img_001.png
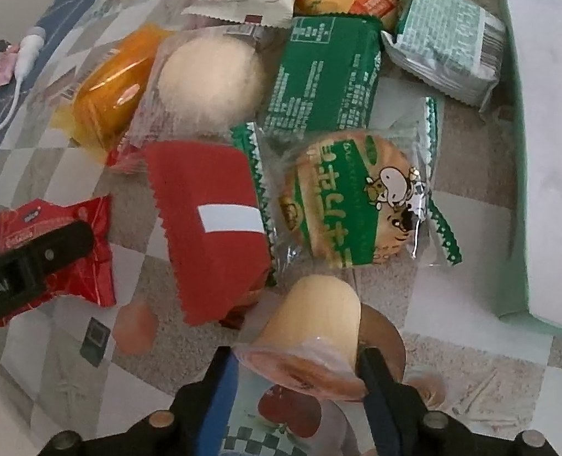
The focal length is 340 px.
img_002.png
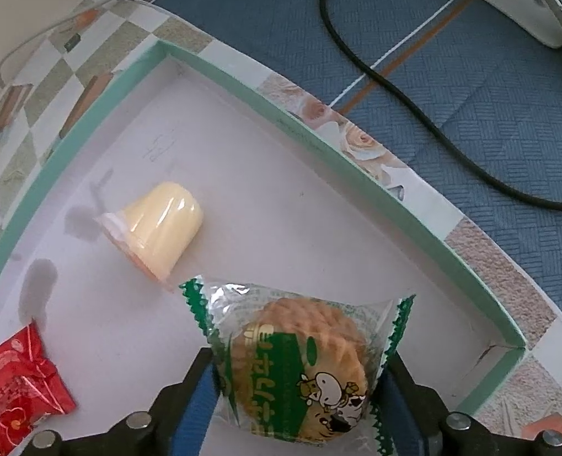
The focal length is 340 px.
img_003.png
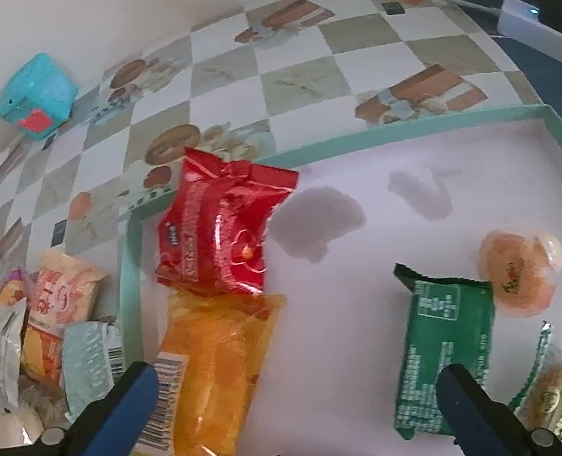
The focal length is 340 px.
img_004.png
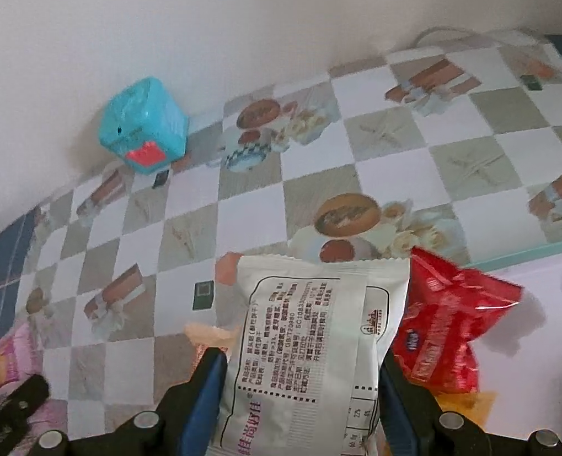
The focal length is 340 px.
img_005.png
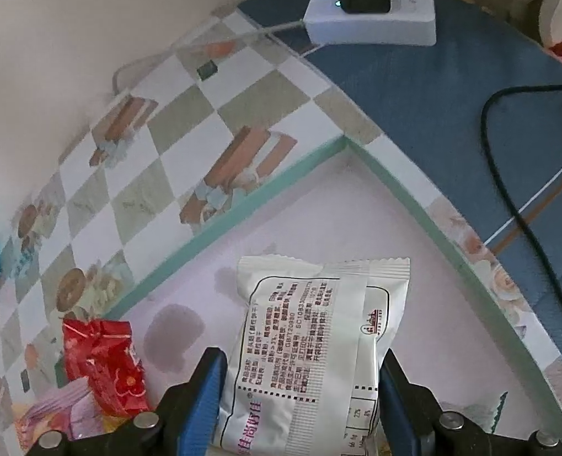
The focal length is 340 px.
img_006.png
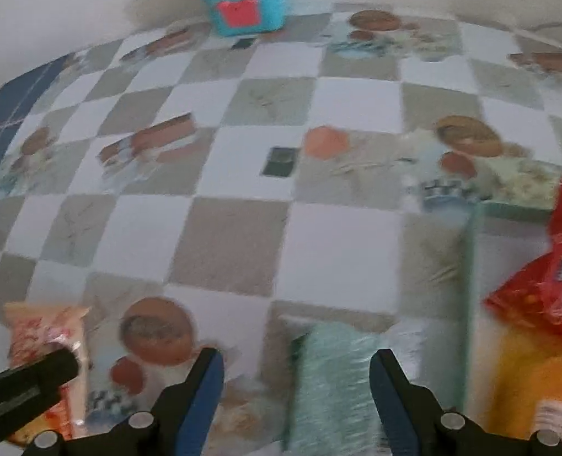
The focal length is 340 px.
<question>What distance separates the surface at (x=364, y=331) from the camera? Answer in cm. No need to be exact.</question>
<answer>Close to 16 centimeters.</answer>
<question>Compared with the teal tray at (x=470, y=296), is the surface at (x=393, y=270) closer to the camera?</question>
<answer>nope</answer>
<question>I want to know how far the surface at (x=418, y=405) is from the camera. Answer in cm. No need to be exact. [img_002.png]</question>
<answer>Depth: 7 centimeters.</answer>
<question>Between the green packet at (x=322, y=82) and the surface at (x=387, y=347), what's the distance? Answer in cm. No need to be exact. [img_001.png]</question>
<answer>Around 11 centimeters.</answer>
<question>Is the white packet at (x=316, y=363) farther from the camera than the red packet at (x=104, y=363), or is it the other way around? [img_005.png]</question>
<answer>The red packet is further away.</answer>
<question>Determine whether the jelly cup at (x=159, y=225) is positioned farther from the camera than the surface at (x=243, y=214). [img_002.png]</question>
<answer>nope</answer>
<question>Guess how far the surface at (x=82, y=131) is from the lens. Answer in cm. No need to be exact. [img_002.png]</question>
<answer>Roughly 17 centimeters.</answer>
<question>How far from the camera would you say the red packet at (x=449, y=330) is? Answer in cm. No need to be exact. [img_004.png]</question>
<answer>I'd say 15 centimeters.</answer>
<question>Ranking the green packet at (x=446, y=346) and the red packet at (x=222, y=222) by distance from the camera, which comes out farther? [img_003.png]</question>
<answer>The red packet.</answer>
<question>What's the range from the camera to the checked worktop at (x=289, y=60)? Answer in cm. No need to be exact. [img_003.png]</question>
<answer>28 centimeters.</answer>
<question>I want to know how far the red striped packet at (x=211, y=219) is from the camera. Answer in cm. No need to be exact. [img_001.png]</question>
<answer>The depth is 8 centimeters.</answer>
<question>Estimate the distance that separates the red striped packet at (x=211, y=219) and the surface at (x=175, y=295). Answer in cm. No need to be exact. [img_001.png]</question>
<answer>roughly 9 centimeters</answer>
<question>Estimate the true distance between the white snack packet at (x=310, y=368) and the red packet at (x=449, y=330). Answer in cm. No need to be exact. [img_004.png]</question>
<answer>Around 10 centimeters, point to point.</answer>
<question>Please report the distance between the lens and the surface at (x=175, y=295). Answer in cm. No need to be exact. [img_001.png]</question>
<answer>It's 16 centimeters away.</answer>
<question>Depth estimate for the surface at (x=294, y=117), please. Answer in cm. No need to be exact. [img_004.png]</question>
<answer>It's roughly 35 centimeters from the lens.</answer>
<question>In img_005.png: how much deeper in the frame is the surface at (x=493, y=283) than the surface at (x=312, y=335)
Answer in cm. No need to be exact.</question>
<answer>Approximately 6 centimeters.</answer>
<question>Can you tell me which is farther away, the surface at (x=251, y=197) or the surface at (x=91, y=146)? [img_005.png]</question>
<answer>Looks like the surface at (x=91, y=146).</answer>
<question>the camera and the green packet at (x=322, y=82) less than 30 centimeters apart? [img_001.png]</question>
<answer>yep</answer>
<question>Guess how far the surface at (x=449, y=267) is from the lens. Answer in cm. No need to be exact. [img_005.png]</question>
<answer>Roughly 18 centimeters.</answer>
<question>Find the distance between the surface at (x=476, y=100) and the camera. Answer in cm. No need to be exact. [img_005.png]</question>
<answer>21 centimeters from the camera.</answer>
